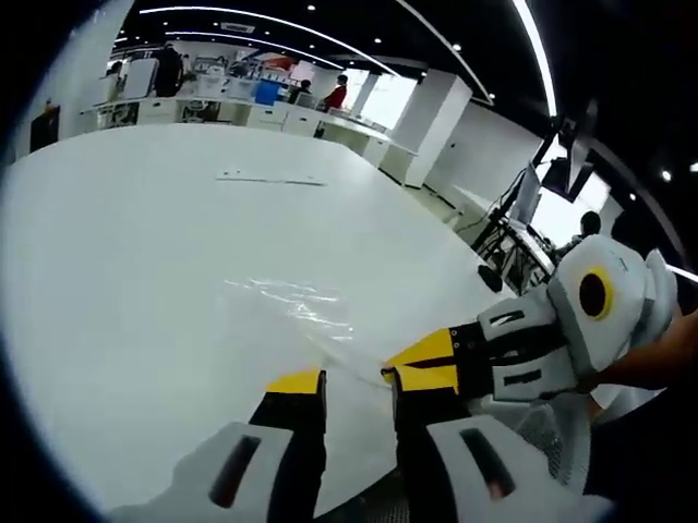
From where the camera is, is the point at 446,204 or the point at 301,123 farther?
the point at 446,204

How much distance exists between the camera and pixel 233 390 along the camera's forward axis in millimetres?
169

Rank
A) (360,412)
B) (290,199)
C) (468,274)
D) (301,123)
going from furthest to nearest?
(301,123), (468,274), (290,199), (360,412)

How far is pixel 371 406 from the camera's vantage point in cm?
21.3

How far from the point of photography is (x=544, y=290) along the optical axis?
0.13 meters

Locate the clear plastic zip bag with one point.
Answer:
(286, 301)

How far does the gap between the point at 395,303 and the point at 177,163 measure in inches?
23.29

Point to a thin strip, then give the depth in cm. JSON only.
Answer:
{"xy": [271, 180], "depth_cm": 51.3}

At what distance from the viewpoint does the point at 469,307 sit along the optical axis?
17.48 inches

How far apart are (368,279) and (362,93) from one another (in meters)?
6.91

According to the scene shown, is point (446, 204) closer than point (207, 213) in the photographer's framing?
No

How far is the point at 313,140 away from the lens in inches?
41.35

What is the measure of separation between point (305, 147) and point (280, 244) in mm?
691

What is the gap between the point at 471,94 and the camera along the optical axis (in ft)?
10.95

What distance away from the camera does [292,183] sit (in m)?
0.55

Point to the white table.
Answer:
(131, 218)

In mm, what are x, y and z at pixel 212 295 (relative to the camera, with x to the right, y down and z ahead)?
(-168, 40, 233)

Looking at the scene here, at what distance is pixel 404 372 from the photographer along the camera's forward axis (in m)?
0.10

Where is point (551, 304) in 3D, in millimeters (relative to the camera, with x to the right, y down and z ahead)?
(138, 30, 116)

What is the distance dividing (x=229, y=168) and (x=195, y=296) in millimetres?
402
